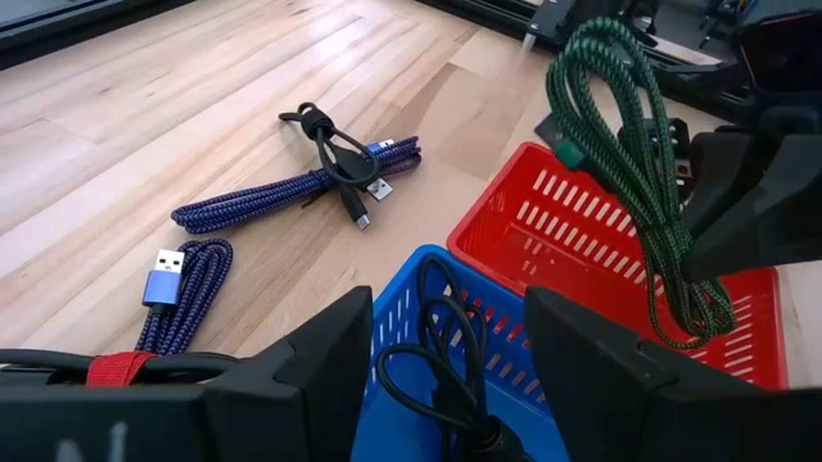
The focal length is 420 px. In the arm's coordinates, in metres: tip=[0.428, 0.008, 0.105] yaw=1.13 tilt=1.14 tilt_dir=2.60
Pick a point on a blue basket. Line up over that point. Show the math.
Blue basket: at (398, 435)
Going straight down, the gripper lands at: (386, 444)
Error right in the picture ≈ 0.005 m
Error up in the picture ≈ 0.005 m
Picture right, in the arm's axes = (cos(yaw), sin(yaw)) = (cos(1.13), sin(1.13)) = (0.427, 0.904)
Picture up, in the arm's axes = (-sin(yaw), cos(yaw)) = (-0.904, 0.427)
Move = error right * picture right + error up * picture up = 0.005 * (0.427, 0.904) + 0.005 * (-0.904, 0.427) = (-0.002, 0.007) m
Target = tip + move = (0.428, 0.008) + (-0.002, 0.007) = (0.426, 0.015) m
Length of the move = sqrt((-0.002)^2 + 0.007^2) = 0.007 m
Lined up before the move (within 0.02 m)? 0.007 < 0.02, so yes
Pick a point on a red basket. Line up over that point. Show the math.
Red basket: at (543, 232)
Going straight down, the gripper lands at: (386, 444)
Error right in the picture ≈ 0.094 m
Error up in the picture ≈ 0.131 m
Picture right, in the arm's axes = (cos(yaw), sin(yaw)) = (cos(1.13), sin(1.13)) = (0.427, 0.904)
Picture up, in the arm's axes = (-sin(yaw), cos(yaw)) = (-0.904, 0.427)
Move = error right * picture right + error up * picture up = 0.094 * (0.427, 0.904) + 0.131 * (-0.904, 0.427) = (-0.078, 0.141) m
Target = tip + move = (0.428, 0.008) + (-0.078, 0.141) = (0.350, 0.149) m
Length of the move = sqrt((-0.078)^2 + 0.141^2) = 0.161 m
Lined up before the move (within 0.02 m)? 0.161 >= 0.02, so no
